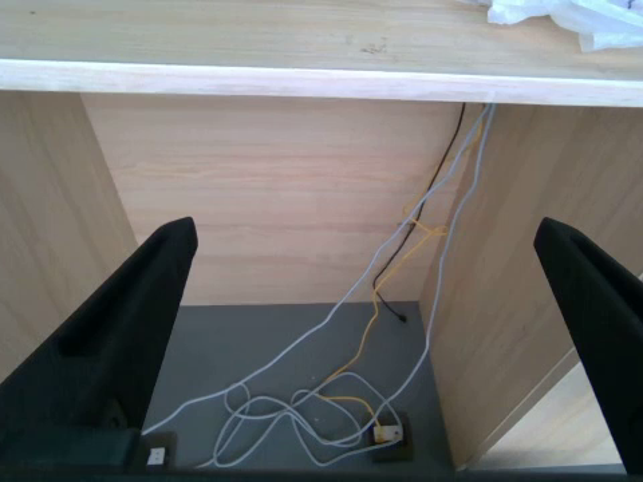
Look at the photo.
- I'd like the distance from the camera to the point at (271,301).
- It's 1.299 m away.
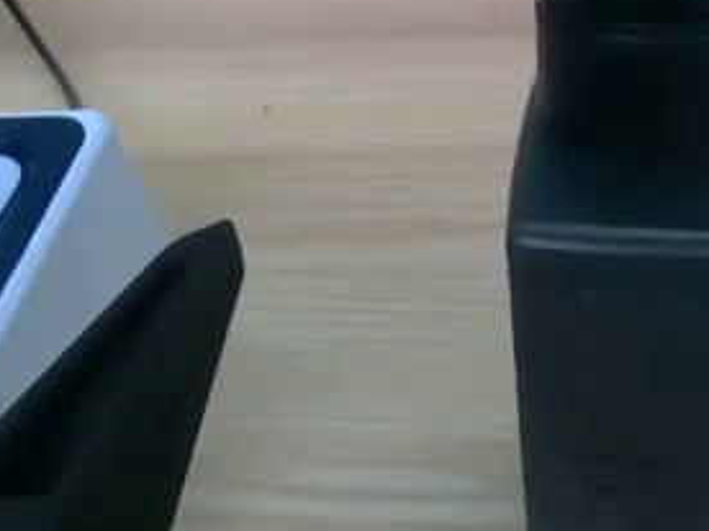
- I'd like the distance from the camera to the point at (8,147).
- It's 0.214 m away.
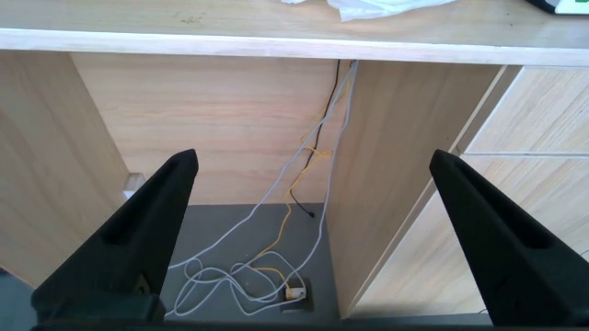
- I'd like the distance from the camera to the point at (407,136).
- It's 0.565 m away.
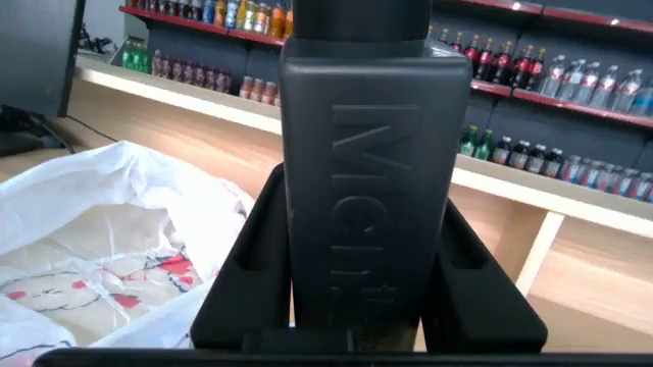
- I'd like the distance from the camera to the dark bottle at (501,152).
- It's 1.709 m away.
